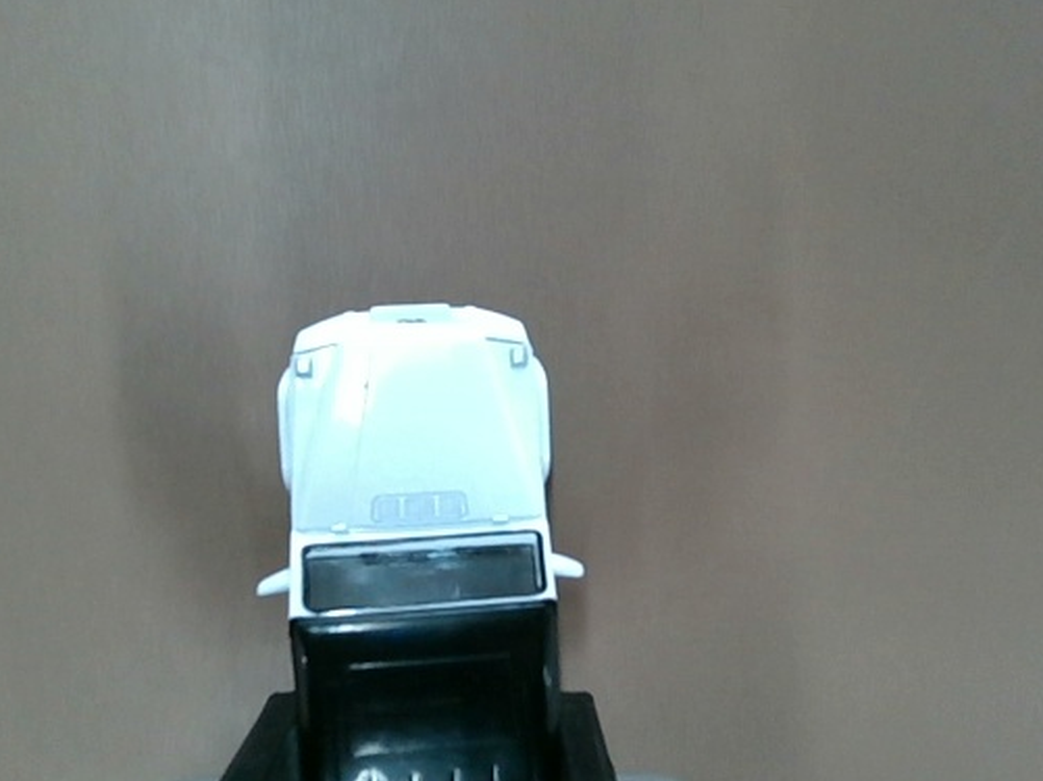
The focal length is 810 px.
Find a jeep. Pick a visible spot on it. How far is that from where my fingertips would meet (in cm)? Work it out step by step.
Where the fingertips would meet: at (432, 734), depth ≈ 16.4 cm
Jeep: at (415, 442), depth ≈ 14.6 cm
Forward = object depth - fingertip depth = 14.6 - 16.4 = -1.8 cm
Right of the fingertips ≈ -0.2 cm
Down from the fingertips ≈ -6.0 cm
Straight-line distance = √(forward² + right² + down²) = √((-1.8)² + (-0.2)² + (-6.0)²) = 6.3 cm
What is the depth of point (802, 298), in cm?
18.4
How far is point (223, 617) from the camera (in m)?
0.173
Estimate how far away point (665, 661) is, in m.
0.185
